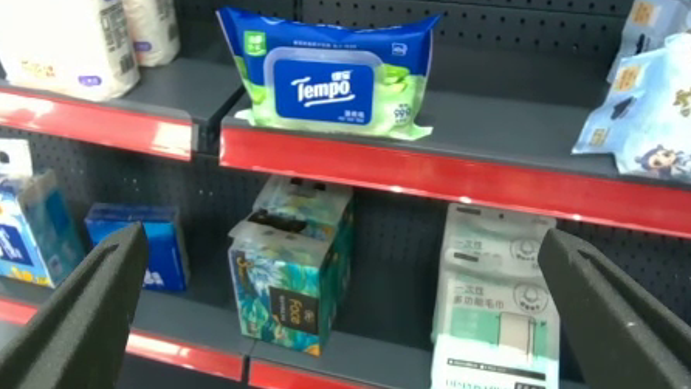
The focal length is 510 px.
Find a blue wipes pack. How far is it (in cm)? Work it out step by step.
Position in the image: (332, 78)
Edges: (239, 70), (427, 78)
Apparent size = sqrt((427 - 239)^2 + (78 - 70)^2) = 188 px
True size ≈ 17.9 cm
Depth = focal length * true size / apparent size = 510 * 17.9 / 188 = 48.6 cm
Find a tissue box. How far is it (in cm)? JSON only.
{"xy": [166, 276], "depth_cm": 84.8}
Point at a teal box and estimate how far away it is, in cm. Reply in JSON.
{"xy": [11, 205], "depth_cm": 75.5}
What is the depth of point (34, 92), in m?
0.558
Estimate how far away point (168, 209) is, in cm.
80.1
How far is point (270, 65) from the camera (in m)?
0.481
